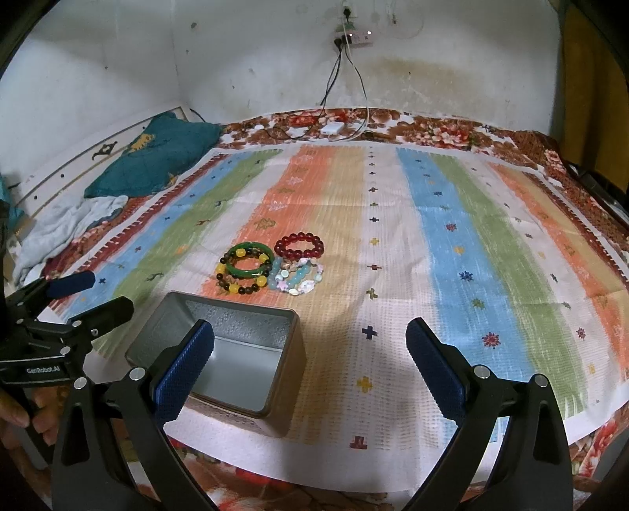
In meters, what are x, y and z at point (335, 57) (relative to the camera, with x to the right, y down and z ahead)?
(0.100, -0.897, 0.807)

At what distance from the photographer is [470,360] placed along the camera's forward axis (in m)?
0.19

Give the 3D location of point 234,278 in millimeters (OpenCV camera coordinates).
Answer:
(-113, 29, 332)

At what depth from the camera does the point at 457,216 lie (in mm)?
397

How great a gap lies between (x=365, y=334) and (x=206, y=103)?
1.41 metres

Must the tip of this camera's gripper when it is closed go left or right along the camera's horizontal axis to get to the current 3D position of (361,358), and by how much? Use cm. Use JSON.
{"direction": "right", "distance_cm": 4.4}

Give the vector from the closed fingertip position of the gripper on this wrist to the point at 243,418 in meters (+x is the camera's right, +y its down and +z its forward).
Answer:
(-0.049, 0.074, 0.004)

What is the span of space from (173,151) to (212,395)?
86.0cm

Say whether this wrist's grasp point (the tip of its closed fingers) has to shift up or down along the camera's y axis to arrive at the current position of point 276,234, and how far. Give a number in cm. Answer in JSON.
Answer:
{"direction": "up", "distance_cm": 7.5}

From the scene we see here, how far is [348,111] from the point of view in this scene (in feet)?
3.15

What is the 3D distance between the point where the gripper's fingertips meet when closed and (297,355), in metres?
0.07

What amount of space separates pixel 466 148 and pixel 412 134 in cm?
22.1

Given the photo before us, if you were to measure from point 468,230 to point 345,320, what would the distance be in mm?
290

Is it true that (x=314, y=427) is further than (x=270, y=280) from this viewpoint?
No

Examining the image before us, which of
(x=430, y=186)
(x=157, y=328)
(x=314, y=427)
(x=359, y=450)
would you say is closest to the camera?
(x=359, y=450)

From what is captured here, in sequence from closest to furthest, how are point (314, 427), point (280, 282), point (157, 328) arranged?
point (314, 427)
point (157, 328)
point (280, 282)

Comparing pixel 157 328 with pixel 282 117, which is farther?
pixel 282 117

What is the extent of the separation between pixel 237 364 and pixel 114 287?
0.972 ft

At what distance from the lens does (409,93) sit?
0.85 m

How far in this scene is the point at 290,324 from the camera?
183 millimetres

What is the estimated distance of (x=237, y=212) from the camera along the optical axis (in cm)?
47.2

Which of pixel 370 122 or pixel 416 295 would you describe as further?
pixel 370 122

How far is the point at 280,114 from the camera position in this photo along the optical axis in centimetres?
104.0

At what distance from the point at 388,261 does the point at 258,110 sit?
1.13 metres

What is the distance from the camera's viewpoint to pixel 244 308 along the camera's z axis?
0.20 metres

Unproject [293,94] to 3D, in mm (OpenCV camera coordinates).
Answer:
(-95, -789, 973)

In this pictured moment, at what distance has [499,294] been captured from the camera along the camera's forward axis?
25.2 cm
